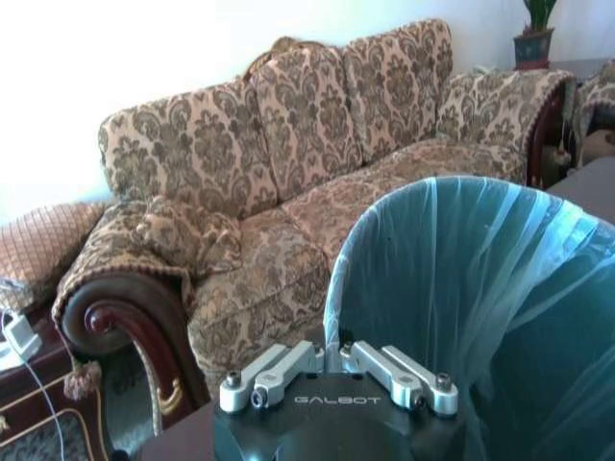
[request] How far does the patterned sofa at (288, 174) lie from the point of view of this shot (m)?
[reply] 1.70 metres
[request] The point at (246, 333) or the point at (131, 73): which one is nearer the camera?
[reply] the point at (246, 333)
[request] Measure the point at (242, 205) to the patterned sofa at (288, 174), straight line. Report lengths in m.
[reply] 0.28 metres
